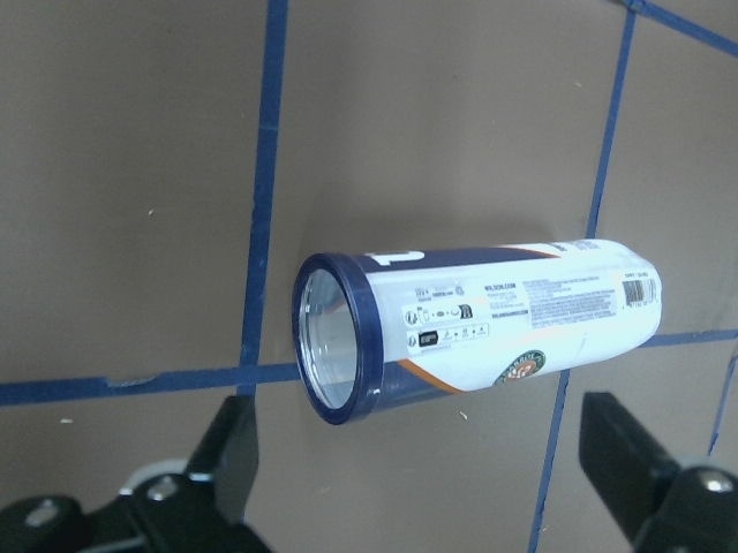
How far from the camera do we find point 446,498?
0.359 meters

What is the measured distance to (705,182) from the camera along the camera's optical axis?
17.09 inches

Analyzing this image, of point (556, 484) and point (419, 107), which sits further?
point (556, 484)

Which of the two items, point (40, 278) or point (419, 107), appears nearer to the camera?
point (40, 278)

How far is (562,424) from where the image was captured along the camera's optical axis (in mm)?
406

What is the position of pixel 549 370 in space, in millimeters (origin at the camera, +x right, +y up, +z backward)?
(90, -51, -285)

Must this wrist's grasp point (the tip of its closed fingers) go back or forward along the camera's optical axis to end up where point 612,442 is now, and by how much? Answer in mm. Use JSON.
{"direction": "back", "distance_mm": 36}

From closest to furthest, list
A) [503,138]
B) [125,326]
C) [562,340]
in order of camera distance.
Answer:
[125,326], [562,340], [503,138]

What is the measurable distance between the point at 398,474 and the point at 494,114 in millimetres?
225

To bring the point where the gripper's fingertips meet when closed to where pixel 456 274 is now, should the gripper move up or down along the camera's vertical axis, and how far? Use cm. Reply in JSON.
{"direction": "up", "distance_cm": 3.9}

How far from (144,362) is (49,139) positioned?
0.331 feet

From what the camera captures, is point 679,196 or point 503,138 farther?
point 679,196

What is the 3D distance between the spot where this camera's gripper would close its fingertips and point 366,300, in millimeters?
67

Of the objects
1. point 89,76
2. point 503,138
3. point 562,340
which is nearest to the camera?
point 89,76

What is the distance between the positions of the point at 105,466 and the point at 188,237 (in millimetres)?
111

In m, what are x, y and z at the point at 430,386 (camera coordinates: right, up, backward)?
(0.023, -0.049, -0.235)

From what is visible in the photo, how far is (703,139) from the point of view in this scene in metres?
0.422

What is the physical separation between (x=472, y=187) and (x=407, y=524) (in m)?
0.217

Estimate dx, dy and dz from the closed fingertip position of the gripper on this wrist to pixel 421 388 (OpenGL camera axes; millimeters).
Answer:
(7, -11, -73)

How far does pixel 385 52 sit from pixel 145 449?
226 millimetres

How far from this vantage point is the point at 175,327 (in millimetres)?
248

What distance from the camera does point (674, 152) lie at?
406mm

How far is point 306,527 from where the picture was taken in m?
0.307

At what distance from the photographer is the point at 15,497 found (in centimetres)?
22.8

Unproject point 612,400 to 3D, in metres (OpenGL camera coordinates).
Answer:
(0.060, -0.032, -0.138)

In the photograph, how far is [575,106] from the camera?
1.132ft

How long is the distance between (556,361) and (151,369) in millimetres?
198
